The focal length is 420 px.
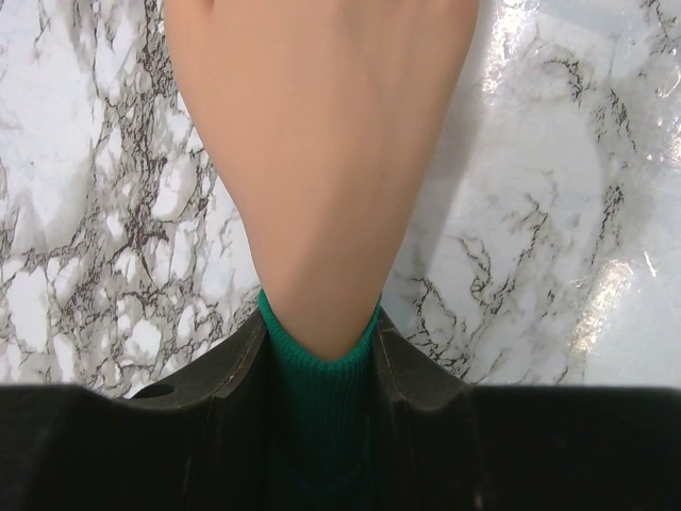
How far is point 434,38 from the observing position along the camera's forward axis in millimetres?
107

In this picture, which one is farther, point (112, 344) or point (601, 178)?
point (112, 344)

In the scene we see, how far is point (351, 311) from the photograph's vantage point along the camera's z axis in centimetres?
11.5

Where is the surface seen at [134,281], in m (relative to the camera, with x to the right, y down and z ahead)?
(-0.122, 0.012, 0.242)

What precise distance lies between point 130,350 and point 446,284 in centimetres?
19.2

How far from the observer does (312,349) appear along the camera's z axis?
0.372 feet

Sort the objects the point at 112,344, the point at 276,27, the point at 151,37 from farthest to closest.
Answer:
the point at 112,344, the point at 151,37, the point at 276,27

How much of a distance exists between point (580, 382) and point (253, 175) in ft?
0.509

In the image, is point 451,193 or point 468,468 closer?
point 468,468

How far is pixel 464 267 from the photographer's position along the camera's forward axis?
18.1cm

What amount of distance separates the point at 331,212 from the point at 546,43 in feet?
0.395

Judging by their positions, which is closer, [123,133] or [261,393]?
[261,393]

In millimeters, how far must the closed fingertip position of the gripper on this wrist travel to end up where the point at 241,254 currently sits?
85

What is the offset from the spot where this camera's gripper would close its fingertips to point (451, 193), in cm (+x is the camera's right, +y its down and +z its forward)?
(5.3, -4.8, 2.9)

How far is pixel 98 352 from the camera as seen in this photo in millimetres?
259

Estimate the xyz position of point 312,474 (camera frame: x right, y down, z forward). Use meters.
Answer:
(-0.009, 0.061, 0.119)

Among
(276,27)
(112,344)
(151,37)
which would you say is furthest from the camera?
(112,344)

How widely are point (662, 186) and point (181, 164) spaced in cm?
21.7

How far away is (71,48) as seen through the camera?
235 millimetres

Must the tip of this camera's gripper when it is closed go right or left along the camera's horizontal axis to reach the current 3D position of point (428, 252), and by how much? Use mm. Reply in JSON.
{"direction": "right", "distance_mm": 44}

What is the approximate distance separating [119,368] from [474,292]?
0.707 ft

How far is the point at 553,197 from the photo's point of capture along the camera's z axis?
0.166m

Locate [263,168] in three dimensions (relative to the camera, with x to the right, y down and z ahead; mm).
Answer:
(-21, -25, 111)

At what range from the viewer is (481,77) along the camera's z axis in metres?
0.169

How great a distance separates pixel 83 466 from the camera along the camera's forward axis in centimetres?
4.0

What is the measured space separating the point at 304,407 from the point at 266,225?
0.164 feet

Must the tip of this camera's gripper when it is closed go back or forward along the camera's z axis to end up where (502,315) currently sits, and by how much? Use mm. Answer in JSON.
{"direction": "forward", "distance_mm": 29}
